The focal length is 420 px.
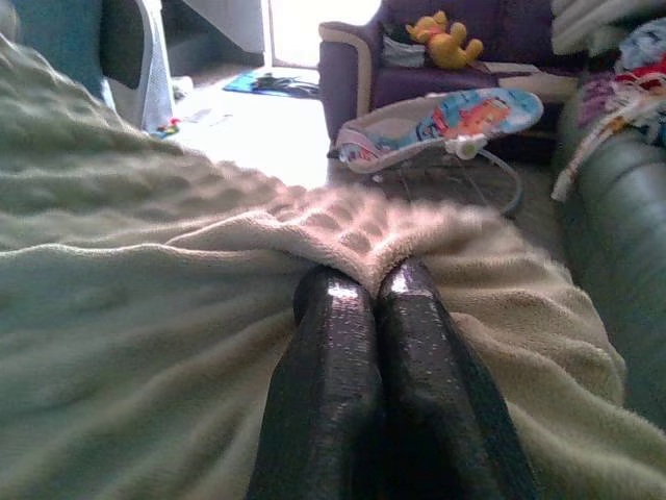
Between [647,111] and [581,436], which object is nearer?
[581,436]

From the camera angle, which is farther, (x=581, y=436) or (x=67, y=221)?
(x=67, y=221)

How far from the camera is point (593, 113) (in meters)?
1.102

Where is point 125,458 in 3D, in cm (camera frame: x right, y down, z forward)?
(-4.1, 4.2, 8.2)

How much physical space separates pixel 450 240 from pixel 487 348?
3.8cm

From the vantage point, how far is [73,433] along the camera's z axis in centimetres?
8.4

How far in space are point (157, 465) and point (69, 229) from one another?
10.5cm

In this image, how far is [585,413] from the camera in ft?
0.273

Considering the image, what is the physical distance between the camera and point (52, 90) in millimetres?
229

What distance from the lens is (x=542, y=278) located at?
12.6cm

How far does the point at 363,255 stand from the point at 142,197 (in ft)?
0.422

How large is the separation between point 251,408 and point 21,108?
0.657 ft

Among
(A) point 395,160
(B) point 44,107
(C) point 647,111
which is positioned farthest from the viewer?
(A) point 395,160

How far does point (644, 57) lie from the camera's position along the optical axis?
1108 millimetres

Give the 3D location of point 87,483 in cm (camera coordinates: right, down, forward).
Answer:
(-4.6, 4.5, 7.9)

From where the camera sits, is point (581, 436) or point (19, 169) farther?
point (19, 169)

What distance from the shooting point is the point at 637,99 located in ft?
3.305

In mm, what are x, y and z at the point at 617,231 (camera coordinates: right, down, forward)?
(568, -26, 833)

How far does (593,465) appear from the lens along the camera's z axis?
71mm

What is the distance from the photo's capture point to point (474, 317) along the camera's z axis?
107mm

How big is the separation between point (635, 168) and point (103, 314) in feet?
3.455

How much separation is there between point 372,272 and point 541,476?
1.82 inches

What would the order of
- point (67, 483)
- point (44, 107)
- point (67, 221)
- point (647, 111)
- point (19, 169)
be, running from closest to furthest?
point (67, 483) → point (67, 221) → point (19, 169) → point (44, 107) → point (647, 111)
